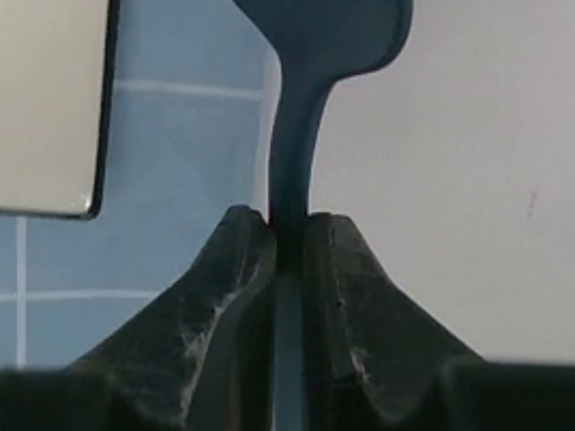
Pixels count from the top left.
Q: What's the depth of pixel x=50, y=200 in this frame? (in millimeters)
A: about 278 millimeters
Q: i need the depth for pixel x=52, y=172
(in millimeters)
A: about 275 millimeters
Q: Which of these is closer to the viewer: pixel x=46, y=243 or pixel x=507, y=247?
A: pixel x=46, y=243
Q: Let me know the depth of pixel x=288, y=202. (in millimeters)
A: about 132 millimeters
Q: Estimate the camera's range to pixel x=376, y=209. (in millimeters)
A: about 329 millimeters
